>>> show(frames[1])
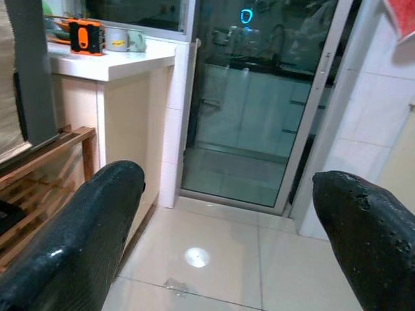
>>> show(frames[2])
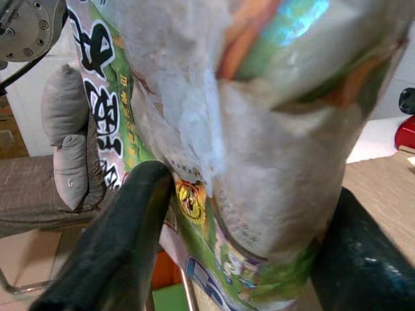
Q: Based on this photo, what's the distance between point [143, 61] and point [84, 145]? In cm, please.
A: 89.1 centimeters.
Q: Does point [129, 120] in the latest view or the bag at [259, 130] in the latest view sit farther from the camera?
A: Point [129, 120] in the latest view.
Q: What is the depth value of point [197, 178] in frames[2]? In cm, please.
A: 7.4 centimeters.
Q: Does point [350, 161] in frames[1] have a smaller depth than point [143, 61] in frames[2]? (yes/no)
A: No.
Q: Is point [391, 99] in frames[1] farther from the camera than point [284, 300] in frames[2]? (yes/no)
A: Yes.
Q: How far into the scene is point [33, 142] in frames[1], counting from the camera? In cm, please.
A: 49.2 centimeters.
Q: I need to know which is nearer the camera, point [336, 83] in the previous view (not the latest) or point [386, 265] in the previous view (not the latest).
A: Point [386, 265] in the previous view (not the latest).
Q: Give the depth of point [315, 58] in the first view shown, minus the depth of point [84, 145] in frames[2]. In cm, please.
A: 25.6 centimeters.
